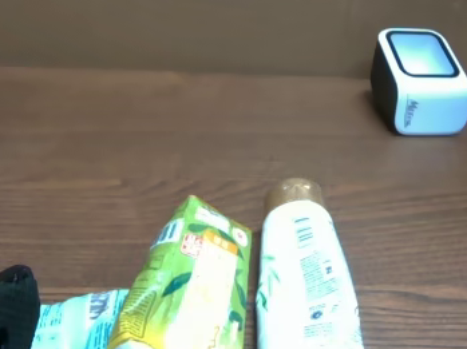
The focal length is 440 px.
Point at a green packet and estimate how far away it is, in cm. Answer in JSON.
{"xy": [178, 336], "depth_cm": 22.2}
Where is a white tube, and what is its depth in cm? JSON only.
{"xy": [308, 324], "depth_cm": 23.6}
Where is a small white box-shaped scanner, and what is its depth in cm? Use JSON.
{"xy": [419, 80], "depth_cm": 47.9}
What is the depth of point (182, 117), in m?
0.506
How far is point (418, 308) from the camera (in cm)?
29.6
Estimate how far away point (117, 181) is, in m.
0.395
